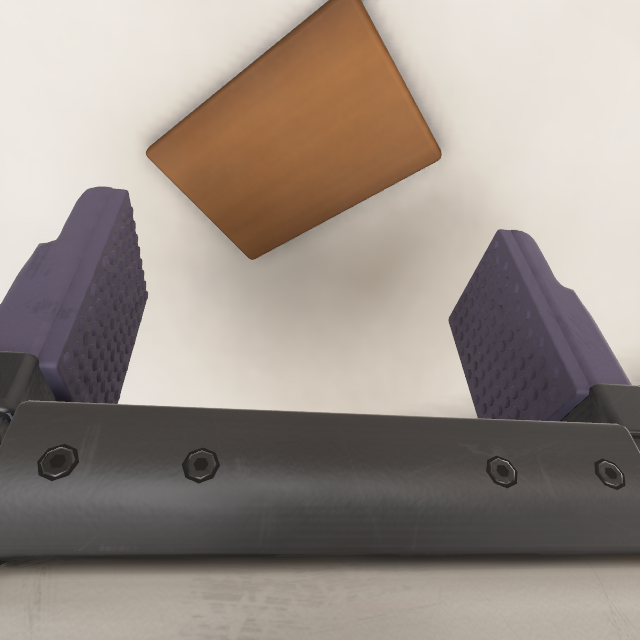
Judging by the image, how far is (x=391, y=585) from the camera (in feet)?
0.180

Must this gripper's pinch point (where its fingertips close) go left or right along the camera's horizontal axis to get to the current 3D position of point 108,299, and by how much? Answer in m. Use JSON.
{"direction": "left", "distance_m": 0.043}

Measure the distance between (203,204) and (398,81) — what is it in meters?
0.085

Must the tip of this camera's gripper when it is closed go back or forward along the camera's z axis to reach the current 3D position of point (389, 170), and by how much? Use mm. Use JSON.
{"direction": "forward", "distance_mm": 32}

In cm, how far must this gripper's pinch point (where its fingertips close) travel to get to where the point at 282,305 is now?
9.9

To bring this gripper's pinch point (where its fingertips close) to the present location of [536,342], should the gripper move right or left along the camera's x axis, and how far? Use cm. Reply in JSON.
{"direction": "right", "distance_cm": 5.0}

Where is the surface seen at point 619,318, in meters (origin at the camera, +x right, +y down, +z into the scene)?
(0.140, -0.001, 0.214)

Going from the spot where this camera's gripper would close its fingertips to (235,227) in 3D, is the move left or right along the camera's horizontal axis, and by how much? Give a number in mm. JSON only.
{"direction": "left", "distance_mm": 33}

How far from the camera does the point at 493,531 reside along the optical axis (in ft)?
0.201

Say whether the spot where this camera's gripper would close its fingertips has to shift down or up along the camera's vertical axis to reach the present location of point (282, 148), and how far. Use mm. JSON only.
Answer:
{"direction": "up", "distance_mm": 44}

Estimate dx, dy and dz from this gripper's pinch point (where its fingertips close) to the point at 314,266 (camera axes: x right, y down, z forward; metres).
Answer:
(-0.001, -0.008, 0.076)

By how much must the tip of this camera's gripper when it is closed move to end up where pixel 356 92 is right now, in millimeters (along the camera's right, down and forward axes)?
(13, -56, 13)

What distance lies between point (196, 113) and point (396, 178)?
0.237 ft

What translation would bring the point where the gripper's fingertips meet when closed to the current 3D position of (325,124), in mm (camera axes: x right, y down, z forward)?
(4, -49, 22)

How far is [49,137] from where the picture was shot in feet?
0.561

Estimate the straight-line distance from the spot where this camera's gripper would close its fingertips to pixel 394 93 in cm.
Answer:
6.2

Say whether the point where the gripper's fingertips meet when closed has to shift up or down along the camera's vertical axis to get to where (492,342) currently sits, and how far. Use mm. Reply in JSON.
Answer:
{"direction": "down", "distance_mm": 22}

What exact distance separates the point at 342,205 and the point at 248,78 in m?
0.054

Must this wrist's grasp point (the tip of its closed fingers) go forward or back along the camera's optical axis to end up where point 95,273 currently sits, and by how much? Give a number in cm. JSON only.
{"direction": "back", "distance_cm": 4.0}

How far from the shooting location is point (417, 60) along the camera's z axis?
0.463 ft
